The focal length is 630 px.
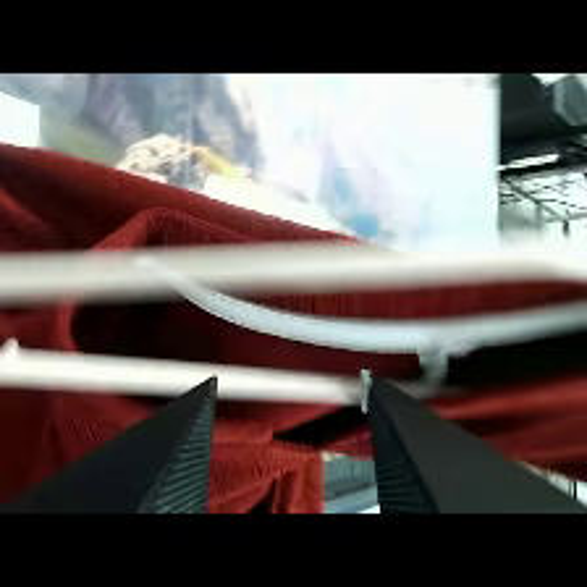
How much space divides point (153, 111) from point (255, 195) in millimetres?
129

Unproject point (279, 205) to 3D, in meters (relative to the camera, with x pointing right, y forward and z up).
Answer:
(0.004, 0.578, 0.089)

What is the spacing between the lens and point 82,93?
0.402 meters

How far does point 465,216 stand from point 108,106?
64.7 cm

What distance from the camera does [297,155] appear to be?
60.1cm

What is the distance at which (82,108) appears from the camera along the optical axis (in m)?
0.404

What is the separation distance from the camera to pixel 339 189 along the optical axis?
2.165ft

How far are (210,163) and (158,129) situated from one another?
59 mm

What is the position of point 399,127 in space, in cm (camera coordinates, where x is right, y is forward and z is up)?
(15.5, 77.7, 21.7)

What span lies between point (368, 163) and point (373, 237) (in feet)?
0.273

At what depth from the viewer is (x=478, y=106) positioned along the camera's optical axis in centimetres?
99.4

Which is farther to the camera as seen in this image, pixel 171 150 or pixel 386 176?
pixel 386 176

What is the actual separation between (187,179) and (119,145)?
0.225 ft

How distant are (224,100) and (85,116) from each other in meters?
0.146

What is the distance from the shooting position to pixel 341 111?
2.194 ft

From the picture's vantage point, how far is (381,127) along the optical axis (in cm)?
74.0

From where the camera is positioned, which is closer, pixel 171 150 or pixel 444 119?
pixel 171 150

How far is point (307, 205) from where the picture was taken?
0.615m

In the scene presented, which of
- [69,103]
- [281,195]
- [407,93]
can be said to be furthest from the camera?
[407,93]

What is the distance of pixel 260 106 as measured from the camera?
21.96 inches

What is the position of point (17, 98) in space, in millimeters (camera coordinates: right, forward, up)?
(-152, 371, 121)

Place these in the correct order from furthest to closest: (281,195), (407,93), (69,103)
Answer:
(407,93) > (281,195) > (69,103)

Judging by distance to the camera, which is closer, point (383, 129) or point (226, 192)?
point (226, 192)
